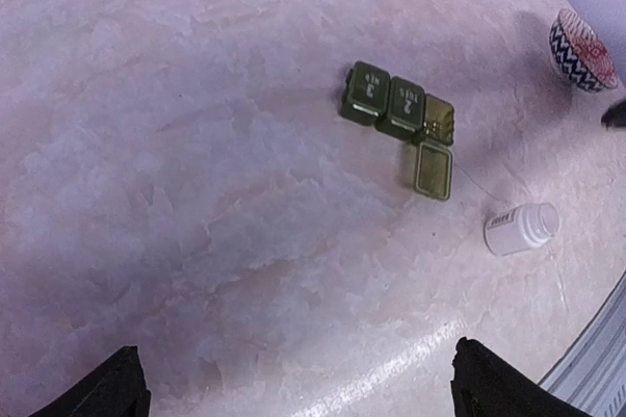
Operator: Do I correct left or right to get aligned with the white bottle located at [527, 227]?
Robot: right
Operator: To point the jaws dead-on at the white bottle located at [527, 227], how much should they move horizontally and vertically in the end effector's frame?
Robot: 15.9 cm to the right, 3.3 cm down
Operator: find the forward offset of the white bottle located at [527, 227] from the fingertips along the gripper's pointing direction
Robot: 11.9 cm
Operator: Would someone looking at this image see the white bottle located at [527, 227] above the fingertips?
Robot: yes
